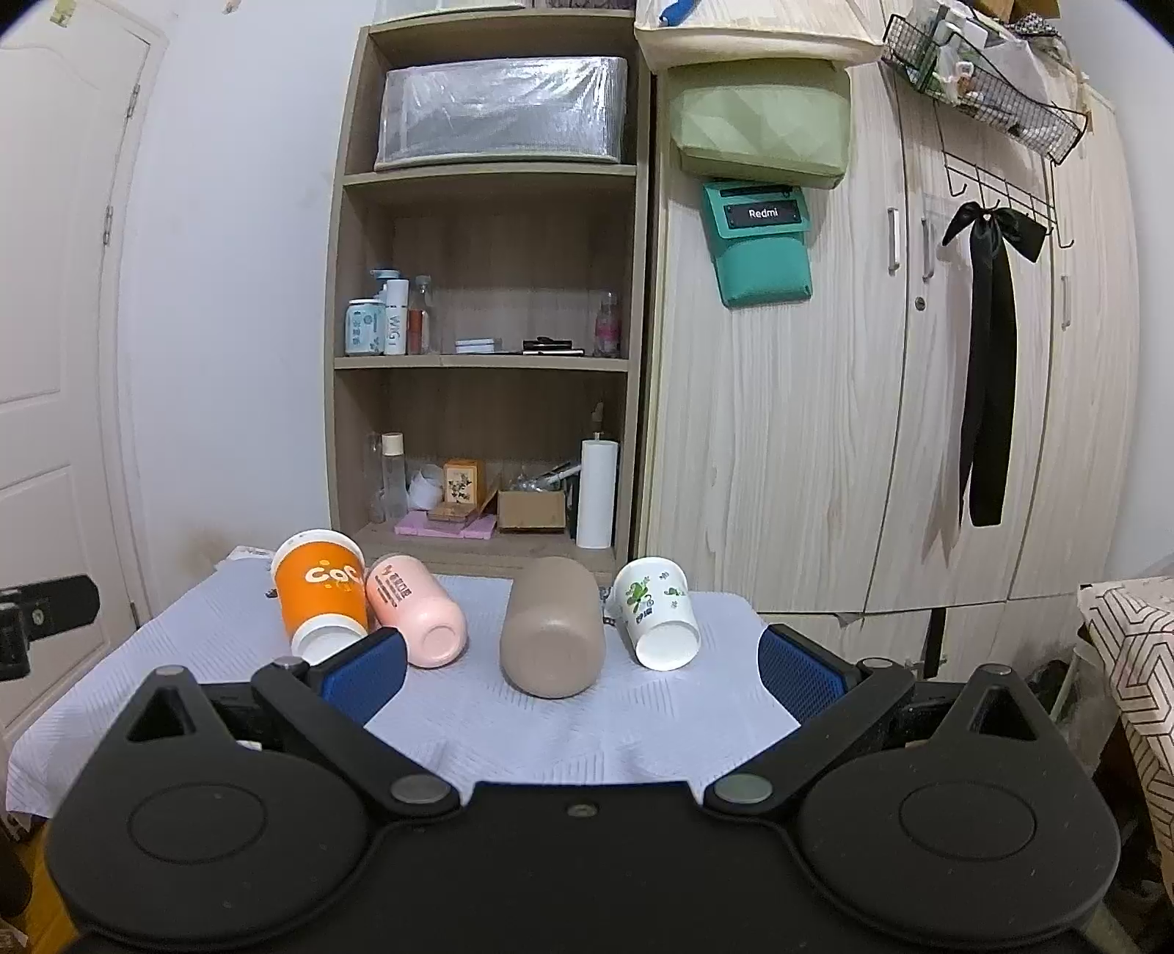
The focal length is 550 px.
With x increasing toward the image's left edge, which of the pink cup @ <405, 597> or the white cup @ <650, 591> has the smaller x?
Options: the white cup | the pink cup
the white cup
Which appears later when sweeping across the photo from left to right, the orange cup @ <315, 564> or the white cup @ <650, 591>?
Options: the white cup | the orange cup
the white cup
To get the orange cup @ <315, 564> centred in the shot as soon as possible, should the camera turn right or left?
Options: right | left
left
